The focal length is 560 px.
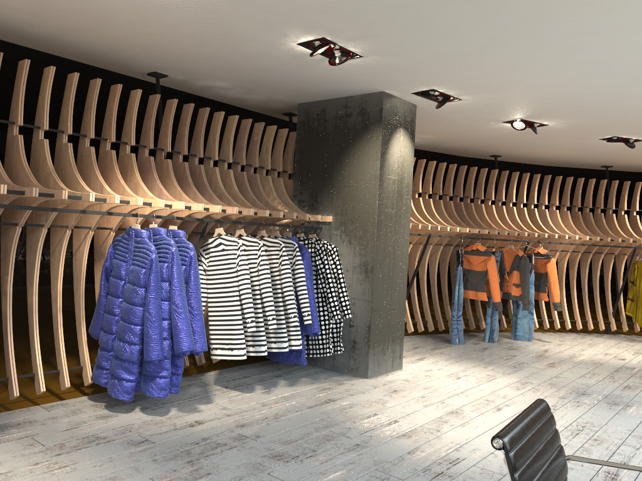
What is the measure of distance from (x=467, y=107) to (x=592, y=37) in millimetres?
2115

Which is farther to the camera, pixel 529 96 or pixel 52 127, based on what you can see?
pixel 52 127

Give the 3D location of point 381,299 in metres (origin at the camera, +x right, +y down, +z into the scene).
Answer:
(0.59, 0.67, 5.47)

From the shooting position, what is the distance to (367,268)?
5.40 m

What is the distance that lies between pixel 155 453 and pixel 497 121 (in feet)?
16.5

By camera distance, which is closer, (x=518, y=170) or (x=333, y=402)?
(x=333, y=402)

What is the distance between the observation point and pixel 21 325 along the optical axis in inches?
280

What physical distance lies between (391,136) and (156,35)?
2.41 meters

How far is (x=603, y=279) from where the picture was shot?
16.3m

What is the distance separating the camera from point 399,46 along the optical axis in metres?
4.08

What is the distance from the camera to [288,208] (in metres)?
5.82

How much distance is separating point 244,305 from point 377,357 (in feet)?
5.57

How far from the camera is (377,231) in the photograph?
5.36 meters

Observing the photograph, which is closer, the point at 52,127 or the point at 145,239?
the point at 145,239

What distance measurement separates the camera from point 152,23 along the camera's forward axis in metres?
3.90

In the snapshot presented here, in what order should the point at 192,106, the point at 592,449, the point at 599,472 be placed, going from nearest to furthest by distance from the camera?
the point at 599,472 → the point at 592,449 → the point at 192,106

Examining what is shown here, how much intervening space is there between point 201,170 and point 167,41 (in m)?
1.34

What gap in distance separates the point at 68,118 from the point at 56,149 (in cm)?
30

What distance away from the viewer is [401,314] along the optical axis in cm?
577

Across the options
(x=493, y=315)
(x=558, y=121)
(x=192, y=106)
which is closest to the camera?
(x=192, y=106)

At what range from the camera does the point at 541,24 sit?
353 centimetres

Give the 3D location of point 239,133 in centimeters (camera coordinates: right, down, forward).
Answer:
(-84, -101, 578)

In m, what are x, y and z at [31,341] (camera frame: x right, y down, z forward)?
(-2.18, 0.83, 4.18)
